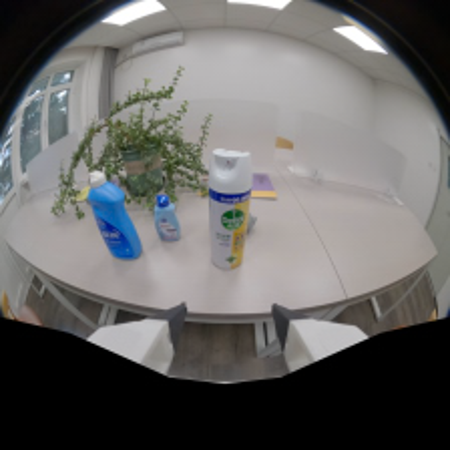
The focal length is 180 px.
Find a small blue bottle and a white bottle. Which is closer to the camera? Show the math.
Small blue bottle: pixel (165, 221), depth ≈ 35.6 cm
White bottle: pixel (230, 171), depth ≈ 22.4 cm
Comparison: 22.4 < 35.6
Closer to the camera: white bottle
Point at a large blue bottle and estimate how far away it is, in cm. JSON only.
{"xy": [107, 199], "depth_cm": 25.0}
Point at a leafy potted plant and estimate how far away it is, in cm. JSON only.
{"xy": [147, 157], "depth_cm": 46.2}
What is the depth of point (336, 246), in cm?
39.0
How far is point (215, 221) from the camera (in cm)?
27.1
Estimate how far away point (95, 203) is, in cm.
25.1
